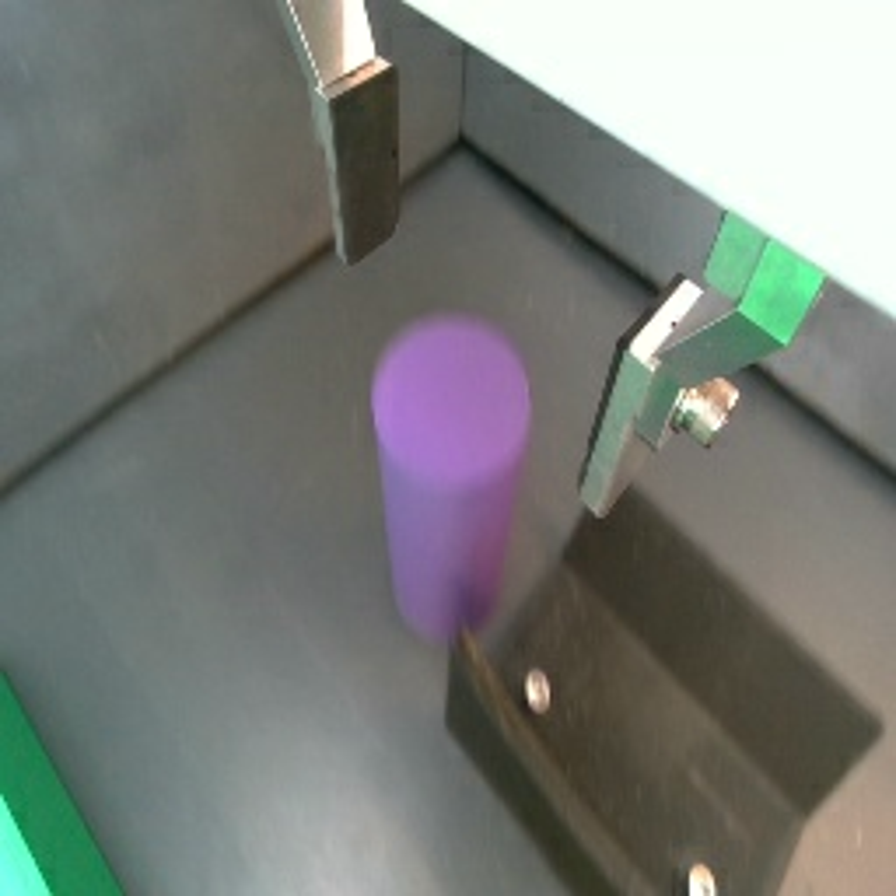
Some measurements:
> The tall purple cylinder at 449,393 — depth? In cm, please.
17.4
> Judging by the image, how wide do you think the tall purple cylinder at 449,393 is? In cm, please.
4.2
